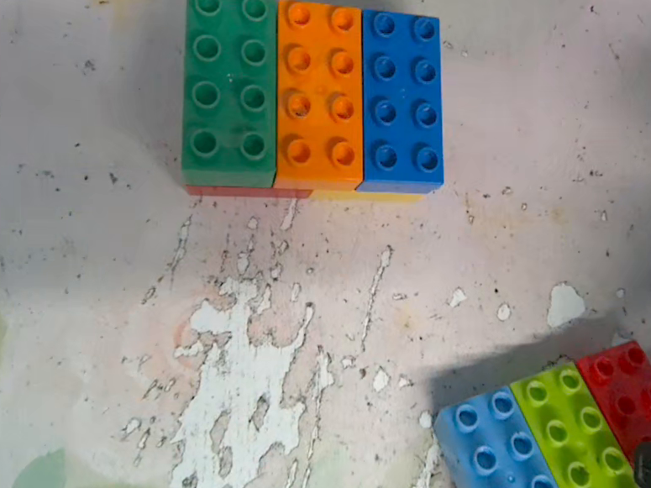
straight-line distance the dark blue brick at (404, 99) to the point at (223, 98)	2.7in
depth at the orange brick at (318, 95)	8.3in
distance between the dark green brick at (228, 86) and the orange brick at (318, 95)	1.3in
farther from viewpoint the dark blue brick at (404, 99) vs the point at (548, 322)	The point at (548, 322)
the point at (223, 98) depth estimate	8.0in
distance from camera to the dark green brick at (228, 86)	8.1in
point-to-point distance the point at (302, 455)–the point at (275, 60)	5.7in
